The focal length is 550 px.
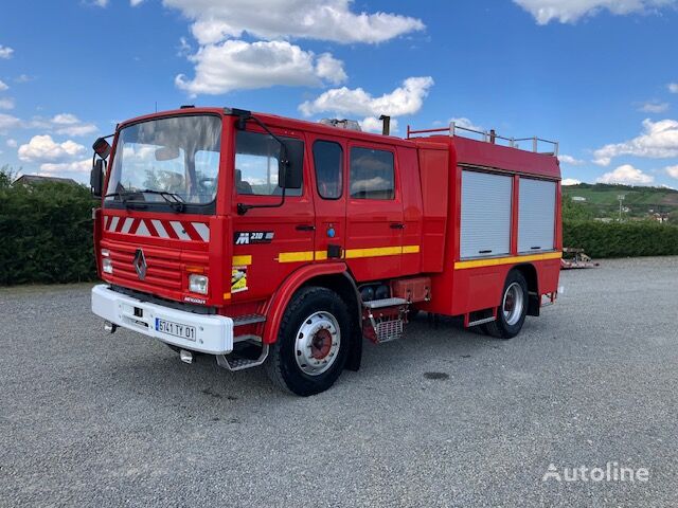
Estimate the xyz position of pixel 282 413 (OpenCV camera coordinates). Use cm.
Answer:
(-49, 137, 471)

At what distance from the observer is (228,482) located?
11.6ft

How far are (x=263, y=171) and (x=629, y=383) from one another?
446 cm

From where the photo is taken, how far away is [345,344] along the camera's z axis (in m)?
5.40

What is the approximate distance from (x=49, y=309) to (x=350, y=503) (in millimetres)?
7161

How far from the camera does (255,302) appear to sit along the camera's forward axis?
4.76m

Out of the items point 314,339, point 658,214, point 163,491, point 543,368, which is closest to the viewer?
point 163,491

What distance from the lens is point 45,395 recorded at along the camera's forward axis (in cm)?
496

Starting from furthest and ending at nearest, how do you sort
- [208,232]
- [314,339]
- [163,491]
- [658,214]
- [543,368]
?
[658,214] > [543,368] > [314,339] > [208,232] > [163,491]

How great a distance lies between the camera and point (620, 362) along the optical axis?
670 centimetres

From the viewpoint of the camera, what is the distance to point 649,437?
14.6ft

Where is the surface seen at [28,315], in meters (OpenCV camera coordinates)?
(-4.67, 0.93, 8.24)

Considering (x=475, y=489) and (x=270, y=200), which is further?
(x=270, y=200)

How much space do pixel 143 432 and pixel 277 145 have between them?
2567 mm

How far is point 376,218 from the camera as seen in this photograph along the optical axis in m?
5.64

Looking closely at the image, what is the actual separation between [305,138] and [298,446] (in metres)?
2.66

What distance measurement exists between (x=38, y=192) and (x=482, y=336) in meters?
9.10

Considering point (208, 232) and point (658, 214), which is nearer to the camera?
point (208, 232)

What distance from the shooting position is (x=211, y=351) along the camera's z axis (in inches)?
167

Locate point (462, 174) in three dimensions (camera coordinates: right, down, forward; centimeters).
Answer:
(147, -95, 655)

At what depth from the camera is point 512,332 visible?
7863mm

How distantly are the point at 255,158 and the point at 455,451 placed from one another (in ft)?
9.21

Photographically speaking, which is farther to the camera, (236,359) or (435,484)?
(236,359)
